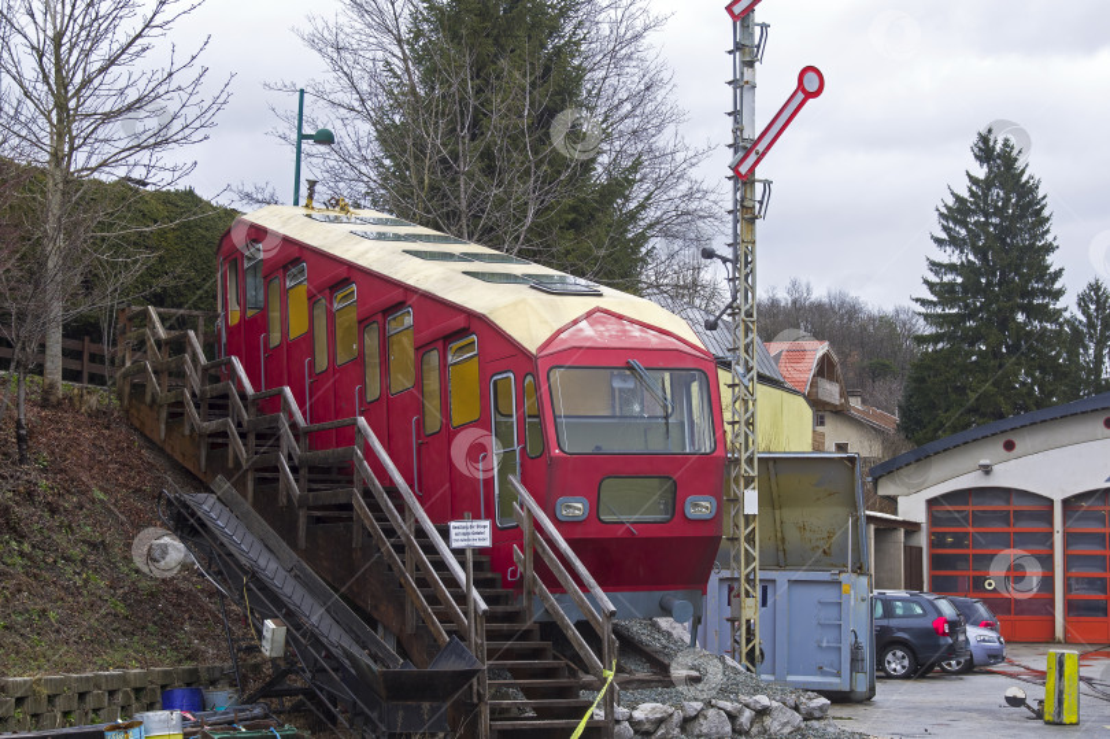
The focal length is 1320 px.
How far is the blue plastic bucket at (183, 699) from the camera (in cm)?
1206.2
